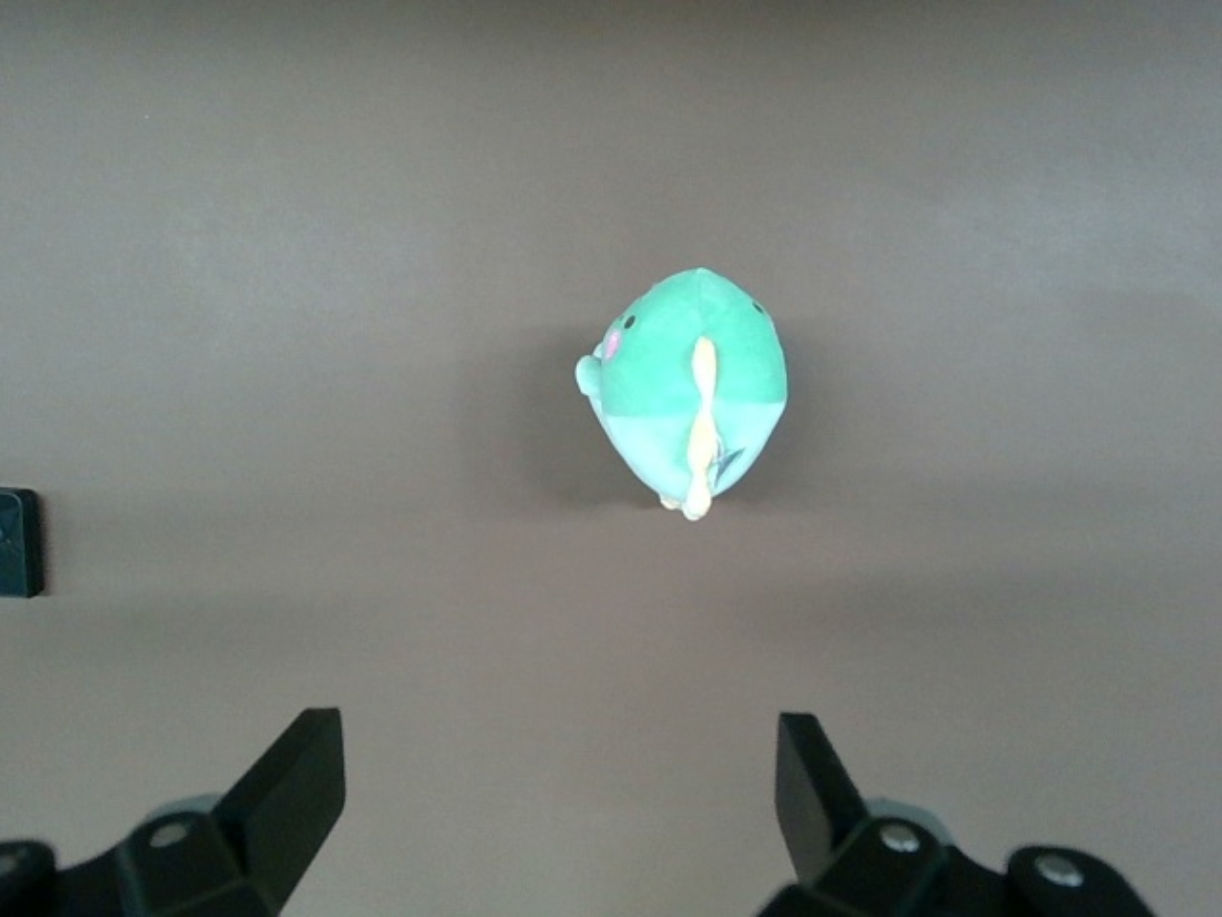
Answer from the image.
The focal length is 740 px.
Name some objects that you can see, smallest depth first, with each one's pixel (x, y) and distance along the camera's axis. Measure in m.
teal plush toy: [688, 384], 0.374 m
black plastic object: [21, 562], 0.560 m

